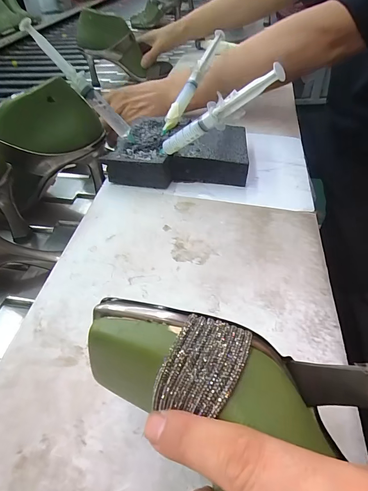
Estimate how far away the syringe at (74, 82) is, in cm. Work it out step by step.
Endpoints: (21, 20), (127, 135)
Actual size: about 18.1 cm
Apparent size = sqrt((127 - 21)^2 + (135 - 20)^2) = 156 px
Focal length: about 310 px
Distance = focal length * actual size / apparent size = 310 * 18.1 / 156 = 36.0 cm
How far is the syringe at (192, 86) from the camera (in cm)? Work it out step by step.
Endpoints: (221, 30), (164, 134)
Actual size: about 16.1 cm
Apparent size = sqrt((221 - 164)^2 + (134 - 30)^2) = 119 px
Distance = focal length * actual size / apparent size = 310 * 16.1 / 119 = 41.9 cm
